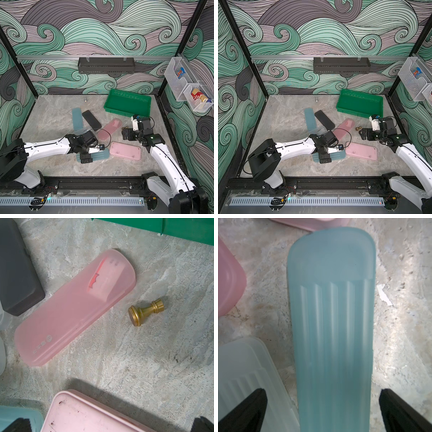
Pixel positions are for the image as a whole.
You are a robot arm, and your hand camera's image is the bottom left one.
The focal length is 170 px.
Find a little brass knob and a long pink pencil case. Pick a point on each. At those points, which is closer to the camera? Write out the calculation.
Little brass knob: at (146, 312), depth: about 22.8 cm
Long pink pencil case: at (74, 309), depth: about 25.4 cm
Depths: 22.8 < 25.4
Closer: little brass knob
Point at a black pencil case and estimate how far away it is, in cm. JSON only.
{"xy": [11, 262], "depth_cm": 29.2}
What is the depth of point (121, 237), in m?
0.278
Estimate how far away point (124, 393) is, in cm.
23.1
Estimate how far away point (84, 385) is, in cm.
24.7
